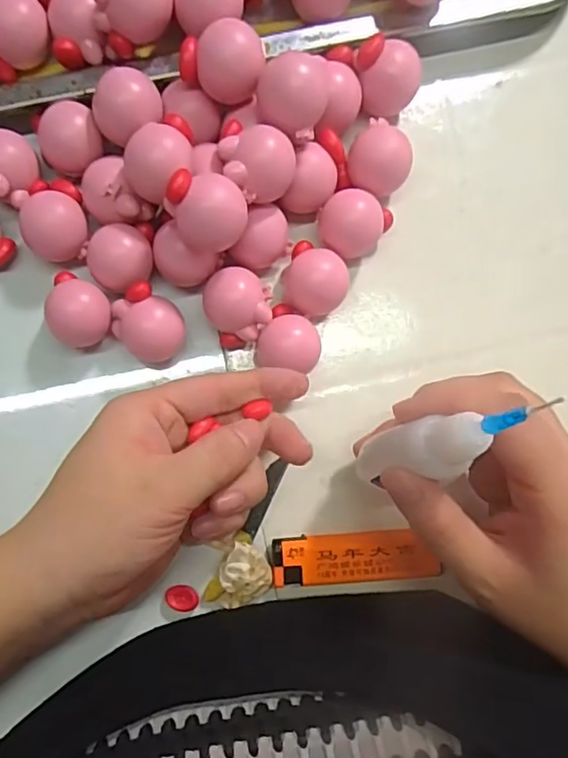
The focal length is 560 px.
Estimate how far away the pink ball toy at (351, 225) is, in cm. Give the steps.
Endpoints: (351, 188), (351, 261)
True size ~ 3.5 cm
Apparent size = 261 - 188 = 73 px
Depth = focal length * true size / apparent size = 560 * 3.5 / 73 = 26.8 cm
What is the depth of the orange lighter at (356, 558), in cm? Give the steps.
Endpoints: (270, 565), (432, 555)
True size ~ 7.9 cm
Apparent size = sqrt((432 - 270)**2 + (565 - 555)**2) = 162 px
Depth = focal length * true size / apparent size = 560 * 7.9 / 162 = 27.3 cm
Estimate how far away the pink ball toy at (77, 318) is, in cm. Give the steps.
Endpoints: (77, 278), (77, 349)
True size ~ 3.3 cm
Apparent size = 349 - 278 = 71 px
Depth = focal length * true size / apparent size = 560 * 3.3 / 71 = 26.0 cm
